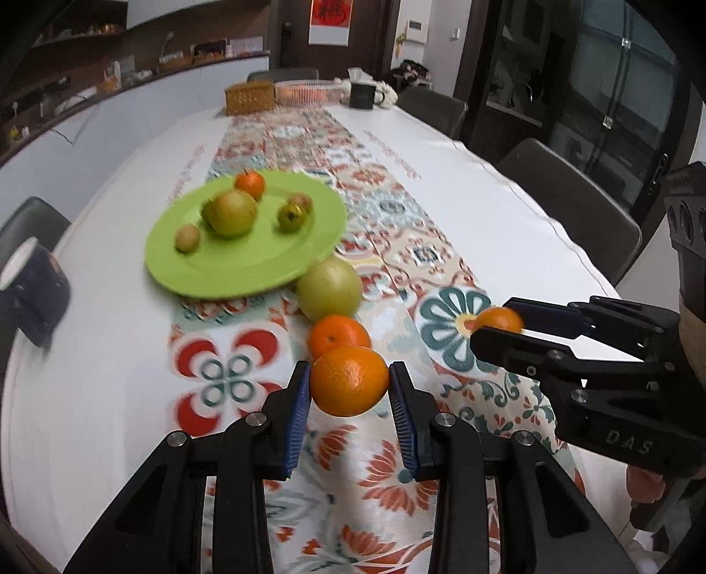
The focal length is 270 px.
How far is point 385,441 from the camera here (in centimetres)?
15.6

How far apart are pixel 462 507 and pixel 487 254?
299 millimetres

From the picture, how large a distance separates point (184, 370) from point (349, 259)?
6.91 inches

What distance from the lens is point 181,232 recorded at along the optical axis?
0.224m

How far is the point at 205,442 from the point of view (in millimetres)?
67

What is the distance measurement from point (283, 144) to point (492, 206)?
0.401m

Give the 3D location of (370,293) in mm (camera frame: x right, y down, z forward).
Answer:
(18, -6, 232)

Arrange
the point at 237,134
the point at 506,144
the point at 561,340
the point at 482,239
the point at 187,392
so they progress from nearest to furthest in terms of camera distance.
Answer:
the point at 187,392
the point at 561,340
the point at 482,239
the point at 237,134
the point at 506,144

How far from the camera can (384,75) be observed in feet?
5.481

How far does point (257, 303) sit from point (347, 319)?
0.087 meters

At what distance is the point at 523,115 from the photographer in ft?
5.348

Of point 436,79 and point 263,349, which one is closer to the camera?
point 263,349

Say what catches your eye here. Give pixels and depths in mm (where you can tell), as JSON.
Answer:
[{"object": "small tangerine", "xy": [249, 184], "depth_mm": 280}, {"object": "pear-like green fruit", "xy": [231, 212], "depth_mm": 229}, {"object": "dark mug", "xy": [34, 292]}, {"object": "big pale green fruit", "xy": [328, 289], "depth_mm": 182}, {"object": "green plate", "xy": [265, 270], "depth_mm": 222}]

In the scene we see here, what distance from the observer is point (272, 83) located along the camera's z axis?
2.121 feet

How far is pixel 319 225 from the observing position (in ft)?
0.871

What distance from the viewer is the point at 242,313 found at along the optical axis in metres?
0.207

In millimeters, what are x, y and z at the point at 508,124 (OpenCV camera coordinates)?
(1297, -1440, 1599)

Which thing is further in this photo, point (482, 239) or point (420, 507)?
point (482, 239)
